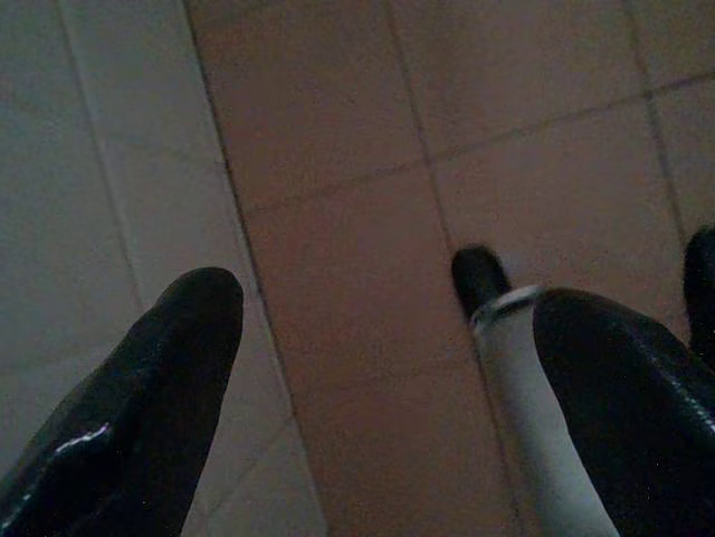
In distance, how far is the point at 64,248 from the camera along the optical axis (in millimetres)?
364

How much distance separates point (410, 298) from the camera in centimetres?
65.7

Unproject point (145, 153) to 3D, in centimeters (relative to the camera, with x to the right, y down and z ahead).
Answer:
(-24.0, -12.6, 50.4)

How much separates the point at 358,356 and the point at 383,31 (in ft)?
1.524

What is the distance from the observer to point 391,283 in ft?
2.168

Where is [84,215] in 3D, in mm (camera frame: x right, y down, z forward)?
(-241, -46, 394)

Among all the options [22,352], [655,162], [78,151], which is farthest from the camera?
[655,162]

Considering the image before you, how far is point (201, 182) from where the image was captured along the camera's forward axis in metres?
0.613

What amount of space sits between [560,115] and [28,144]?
1.936ft

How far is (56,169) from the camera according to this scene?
0.380 metres

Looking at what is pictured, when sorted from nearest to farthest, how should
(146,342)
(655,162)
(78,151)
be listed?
(146,342) < (78,151) < (655,162)

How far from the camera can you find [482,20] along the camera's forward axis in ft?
2.023

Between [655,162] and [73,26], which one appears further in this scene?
[655,162]

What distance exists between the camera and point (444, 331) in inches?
25.61

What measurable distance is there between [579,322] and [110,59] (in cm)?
55.7

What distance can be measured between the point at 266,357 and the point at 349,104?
38.5 cm

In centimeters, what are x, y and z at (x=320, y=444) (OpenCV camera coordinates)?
(-6.4, 26.8, 69.4)

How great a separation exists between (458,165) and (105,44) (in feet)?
1.458

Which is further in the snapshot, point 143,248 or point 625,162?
point 625,162

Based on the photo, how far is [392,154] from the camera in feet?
2.129

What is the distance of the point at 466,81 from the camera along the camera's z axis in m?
0.625

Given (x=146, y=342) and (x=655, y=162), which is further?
(x=655, y=162)

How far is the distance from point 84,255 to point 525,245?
0.517m
